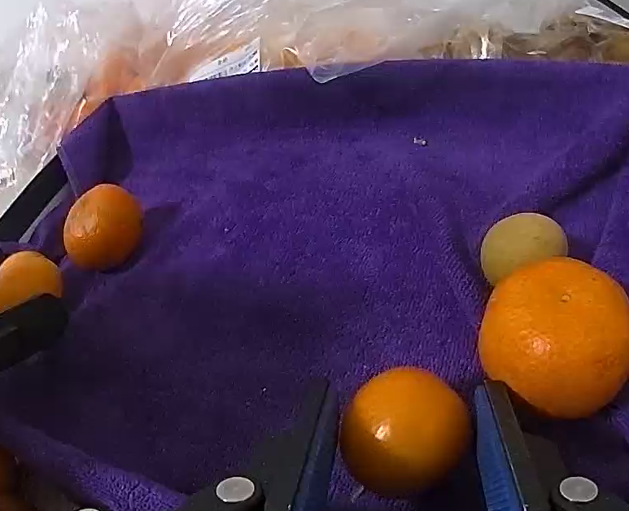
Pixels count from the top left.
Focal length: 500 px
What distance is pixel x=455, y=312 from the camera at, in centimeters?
roughly 15.3 centimeters
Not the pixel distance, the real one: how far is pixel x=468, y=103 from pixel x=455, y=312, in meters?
roughly 0.107 meters
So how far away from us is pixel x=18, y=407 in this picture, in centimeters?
roughly 17.9 centimeters
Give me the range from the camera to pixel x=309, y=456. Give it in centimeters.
roughly 9.0 centimeters
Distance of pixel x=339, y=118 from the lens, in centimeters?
roughly 24.0 centimeters
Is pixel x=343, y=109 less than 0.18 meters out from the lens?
no
